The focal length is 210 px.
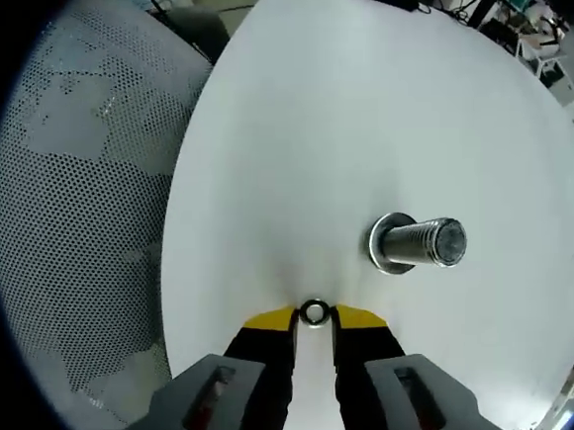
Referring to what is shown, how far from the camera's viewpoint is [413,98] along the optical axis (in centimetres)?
13.7

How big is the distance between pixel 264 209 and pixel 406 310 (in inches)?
4.67

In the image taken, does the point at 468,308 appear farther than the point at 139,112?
No

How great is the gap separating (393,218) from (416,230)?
0.121 ft

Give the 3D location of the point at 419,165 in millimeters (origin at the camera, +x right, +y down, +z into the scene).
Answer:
(96, -37, 128)

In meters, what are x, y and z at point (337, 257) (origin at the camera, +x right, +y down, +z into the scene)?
(0.031, 0.026, 0.125)

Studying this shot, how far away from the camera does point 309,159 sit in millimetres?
137

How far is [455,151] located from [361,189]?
0.097m

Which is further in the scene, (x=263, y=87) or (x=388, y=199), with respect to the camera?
(x=263, y=87)

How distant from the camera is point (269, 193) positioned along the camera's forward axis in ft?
0.447

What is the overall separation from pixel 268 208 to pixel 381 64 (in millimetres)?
170

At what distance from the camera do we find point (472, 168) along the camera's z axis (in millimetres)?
123

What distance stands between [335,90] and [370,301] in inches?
6.27

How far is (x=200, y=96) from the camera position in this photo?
0.518 ft

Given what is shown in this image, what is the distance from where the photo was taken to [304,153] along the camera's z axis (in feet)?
0.452

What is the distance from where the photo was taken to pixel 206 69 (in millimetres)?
167

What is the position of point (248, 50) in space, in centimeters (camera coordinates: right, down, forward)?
(-4.3, -16.6, 16.2)

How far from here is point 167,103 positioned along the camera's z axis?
0.502 ft

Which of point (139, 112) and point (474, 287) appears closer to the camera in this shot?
point (474, 287)

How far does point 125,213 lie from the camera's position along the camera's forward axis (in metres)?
0.137

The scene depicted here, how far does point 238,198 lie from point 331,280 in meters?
0.081
